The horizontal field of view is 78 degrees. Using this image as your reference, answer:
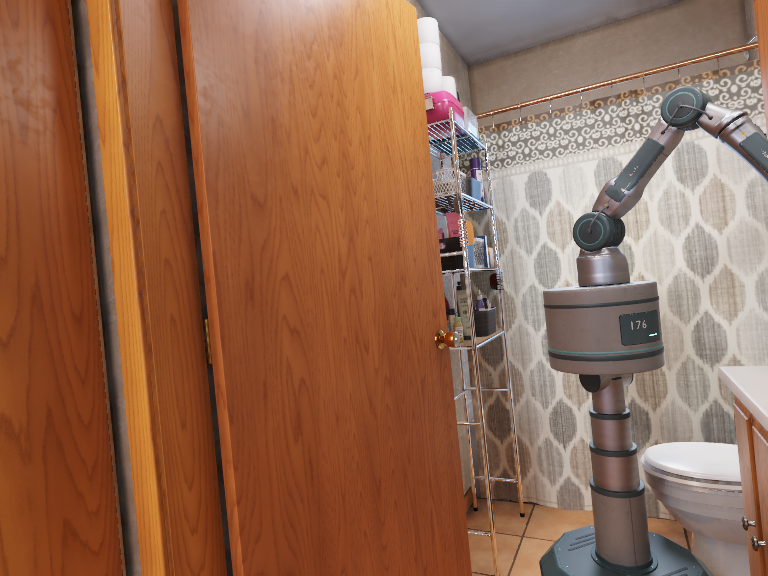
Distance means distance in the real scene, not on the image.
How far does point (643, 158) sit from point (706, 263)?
894 mm

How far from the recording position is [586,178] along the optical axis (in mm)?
2182

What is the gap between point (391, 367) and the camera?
1.394 meters

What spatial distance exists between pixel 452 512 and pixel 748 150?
53.74 inches

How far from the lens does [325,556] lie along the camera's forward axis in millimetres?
1122

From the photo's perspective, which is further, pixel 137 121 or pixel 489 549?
pixel 489 549

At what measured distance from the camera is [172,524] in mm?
860

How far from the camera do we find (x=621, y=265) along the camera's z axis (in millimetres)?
1457

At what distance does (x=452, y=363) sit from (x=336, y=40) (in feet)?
5.286

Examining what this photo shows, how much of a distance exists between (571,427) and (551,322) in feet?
3.193

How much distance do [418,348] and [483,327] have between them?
660mm

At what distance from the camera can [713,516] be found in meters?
1.583

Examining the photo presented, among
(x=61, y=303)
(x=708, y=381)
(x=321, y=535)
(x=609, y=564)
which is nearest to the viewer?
(x=61, y=303)

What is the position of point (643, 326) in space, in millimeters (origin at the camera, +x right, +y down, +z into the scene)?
(760, 113, 1390)

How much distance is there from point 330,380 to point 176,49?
82.4cm

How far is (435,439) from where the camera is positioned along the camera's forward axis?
61.25 inches

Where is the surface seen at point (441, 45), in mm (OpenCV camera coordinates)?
(332, -1399, 2739)

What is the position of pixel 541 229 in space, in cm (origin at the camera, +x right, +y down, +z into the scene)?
(75.5, -28.0, 227.5)

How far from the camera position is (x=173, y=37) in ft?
3.153

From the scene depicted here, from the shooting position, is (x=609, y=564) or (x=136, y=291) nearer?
(x=136, y=291)

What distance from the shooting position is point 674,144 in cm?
133.7

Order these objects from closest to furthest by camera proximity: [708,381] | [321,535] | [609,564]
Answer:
[321,535] < [609,564] < [708,381]

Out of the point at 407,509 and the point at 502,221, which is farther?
the point at 502,221
